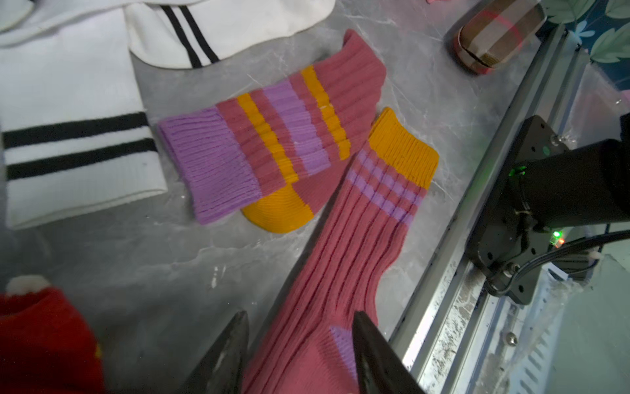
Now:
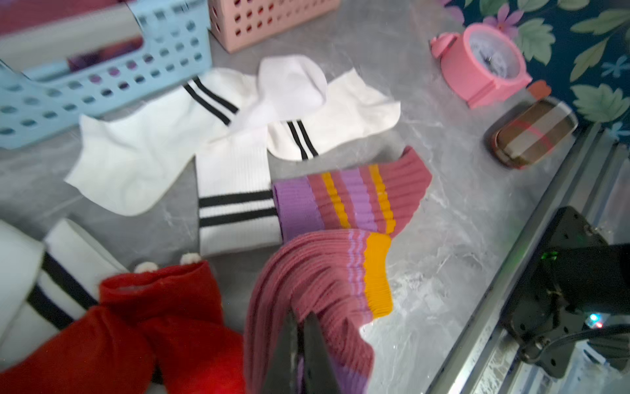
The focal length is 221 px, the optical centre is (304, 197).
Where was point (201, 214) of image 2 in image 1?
[9, 159]
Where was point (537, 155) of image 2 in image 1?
[505, 51]
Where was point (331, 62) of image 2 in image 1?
out of view
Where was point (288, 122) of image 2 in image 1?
[164, 7]
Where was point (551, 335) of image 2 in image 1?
[520, 260]
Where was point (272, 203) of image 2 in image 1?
[146, 133]
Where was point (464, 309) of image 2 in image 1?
[426, 246]
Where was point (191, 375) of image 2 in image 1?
out of view
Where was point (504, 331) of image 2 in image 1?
[470, 264]
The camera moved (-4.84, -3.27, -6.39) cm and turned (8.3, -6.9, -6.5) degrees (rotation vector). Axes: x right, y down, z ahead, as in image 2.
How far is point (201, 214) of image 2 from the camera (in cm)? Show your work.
Same point in image 1: (9, 159)
Lens distortion: small
With the camera's turn undone = (9, 159) rotated by (-8.3, 6.9, 6.5) degrees = (81, 167)
Shift in x = 81 - 201 = -120 px
Pixels from centre = 81 - 304 = -223 px
Depth = (focal length × move right - pixels from centre × move ahead) / shift = (221 × (-4.84) - (-223) × (-6.39)) / (-120) = (-1069.64 - 1424.97) / (-120) = -2494.61 / (-120) = 20.8 cm
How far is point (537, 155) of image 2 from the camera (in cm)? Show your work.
Same point in image 1: (505, 51)
Lens distortion: small, but non-square pixels can throw off triangulation
Estimated depth ≈ 27.9 cm
